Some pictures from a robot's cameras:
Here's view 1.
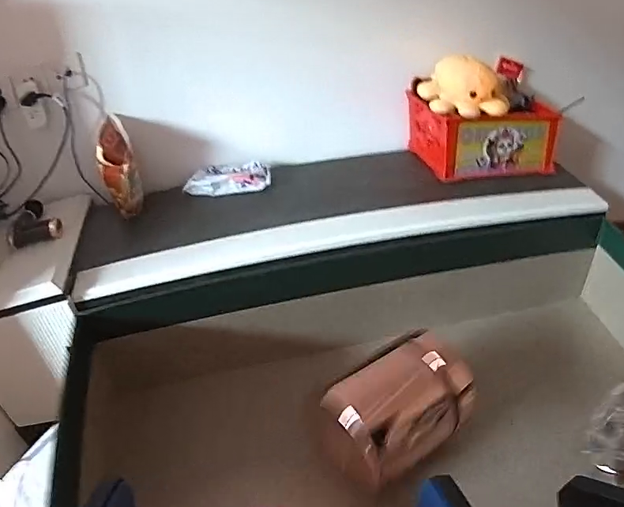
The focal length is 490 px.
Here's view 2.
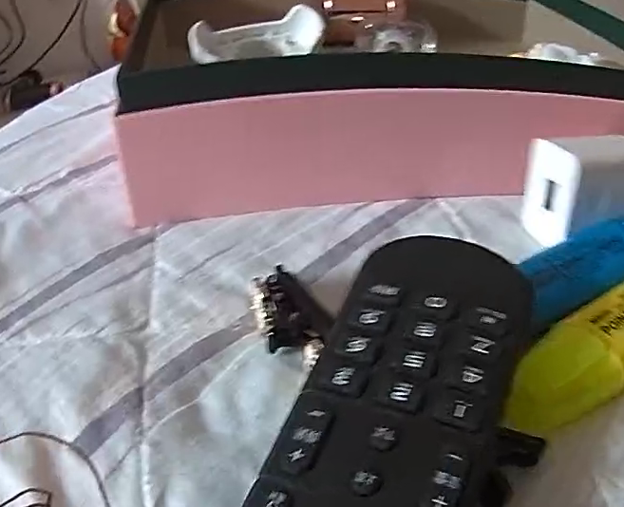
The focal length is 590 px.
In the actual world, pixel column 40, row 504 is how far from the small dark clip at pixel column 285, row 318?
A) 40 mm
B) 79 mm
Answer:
B
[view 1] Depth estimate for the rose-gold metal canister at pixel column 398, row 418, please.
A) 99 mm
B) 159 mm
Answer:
B
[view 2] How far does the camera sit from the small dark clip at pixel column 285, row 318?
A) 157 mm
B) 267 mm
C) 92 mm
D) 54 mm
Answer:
A
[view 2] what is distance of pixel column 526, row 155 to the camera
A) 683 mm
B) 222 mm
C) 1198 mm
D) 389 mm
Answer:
B
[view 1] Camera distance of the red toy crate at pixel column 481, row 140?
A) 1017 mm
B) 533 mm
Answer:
A
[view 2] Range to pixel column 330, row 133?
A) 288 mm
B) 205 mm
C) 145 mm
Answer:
B
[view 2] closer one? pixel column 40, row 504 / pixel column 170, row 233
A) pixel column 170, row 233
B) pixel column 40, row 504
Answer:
B
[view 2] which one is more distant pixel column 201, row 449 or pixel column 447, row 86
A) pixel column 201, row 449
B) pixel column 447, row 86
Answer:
B
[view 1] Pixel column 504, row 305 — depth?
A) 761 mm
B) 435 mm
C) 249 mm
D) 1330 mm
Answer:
C
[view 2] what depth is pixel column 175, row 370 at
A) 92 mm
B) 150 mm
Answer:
B
